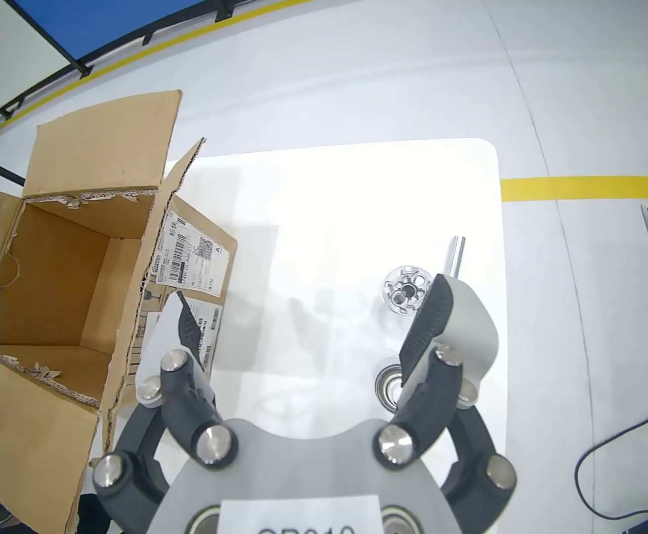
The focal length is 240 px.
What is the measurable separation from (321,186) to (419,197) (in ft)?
0.51

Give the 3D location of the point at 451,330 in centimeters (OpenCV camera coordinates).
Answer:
(4.4, 2.1, 8.0)

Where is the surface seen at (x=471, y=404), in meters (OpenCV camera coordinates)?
(0.050, 0.044, 0.078)

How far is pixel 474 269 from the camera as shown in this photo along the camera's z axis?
31.7cm

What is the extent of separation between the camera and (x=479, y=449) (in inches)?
2.77

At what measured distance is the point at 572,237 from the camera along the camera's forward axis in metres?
0.83

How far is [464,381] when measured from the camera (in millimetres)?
79

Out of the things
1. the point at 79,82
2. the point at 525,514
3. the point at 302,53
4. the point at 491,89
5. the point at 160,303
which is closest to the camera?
the point at 160,303

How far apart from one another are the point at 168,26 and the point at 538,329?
291.1 cm

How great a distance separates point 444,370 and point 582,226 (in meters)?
1.23

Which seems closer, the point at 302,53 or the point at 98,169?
the point at 98,169

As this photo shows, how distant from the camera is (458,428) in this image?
7.8cm

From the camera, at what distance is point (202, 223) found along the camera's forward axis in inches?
12.65

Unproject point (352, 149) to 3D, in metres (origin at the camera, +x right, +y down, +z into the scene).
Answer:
(0.059, -0.201, 0.408)

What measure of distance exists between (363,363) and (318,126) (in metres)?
1.23

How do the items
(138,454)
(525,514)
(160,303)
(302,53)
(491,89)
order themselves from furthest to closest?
1. (302,53)
2. (491,89)
3. (525,514)
4. (160,303)
5. (138,454)

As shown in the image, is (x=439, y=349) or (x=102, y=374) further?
(x=102, y=374)

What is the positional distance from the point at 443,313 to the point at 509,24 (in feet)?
6.45

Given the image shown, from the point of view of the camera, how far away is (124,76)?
172.1 centimetres

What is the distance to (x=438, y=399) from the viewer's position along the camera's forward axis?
69 mm

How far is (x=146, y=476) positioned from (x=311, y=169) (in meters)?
0.42

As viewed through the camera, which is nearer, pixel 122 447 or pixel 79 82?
pixel 122 447

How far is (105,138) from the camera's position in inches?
11.64
